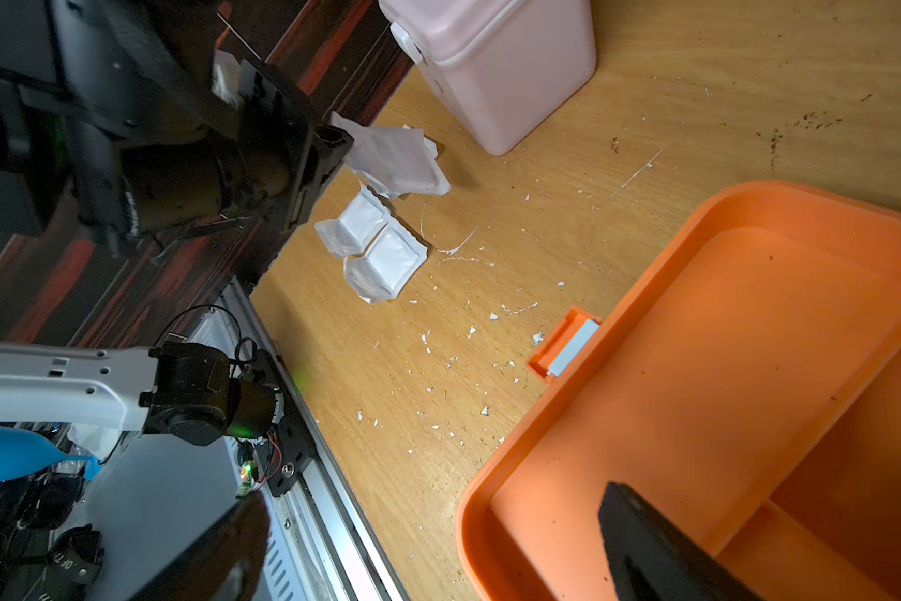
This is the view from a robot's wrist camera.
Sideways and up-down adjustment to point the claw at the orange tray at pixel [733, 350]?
5.4 inches right, then 0.0 inches up.
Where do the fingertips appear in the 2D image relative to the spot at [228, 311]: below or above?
Below.
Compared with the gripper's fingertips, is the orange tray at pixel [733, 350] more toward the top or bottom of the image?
Top.
